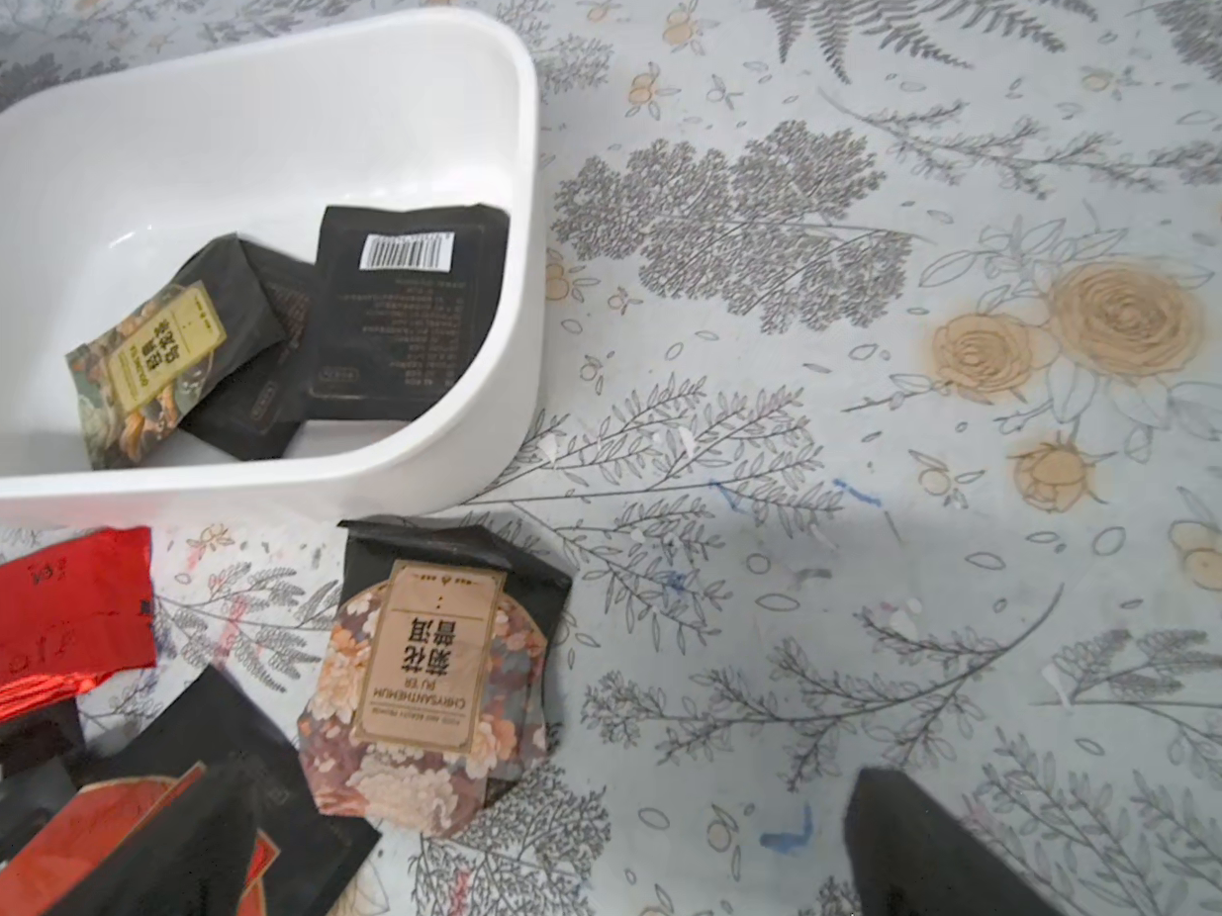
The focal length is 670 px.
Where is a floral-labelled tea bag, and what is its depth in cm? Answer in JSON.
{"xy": [423, 720], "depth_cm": 18.8}
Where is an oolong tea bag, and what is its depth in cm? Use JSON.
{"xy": [146, 370], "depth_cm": 26.5}
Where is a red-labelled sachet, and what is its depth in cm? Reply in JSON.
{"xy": [8, 642], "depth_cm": 20.9}
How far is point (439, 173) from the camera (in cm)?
27.4
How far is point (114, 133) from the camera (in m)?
0.273
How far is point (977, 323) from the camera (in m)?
0.208
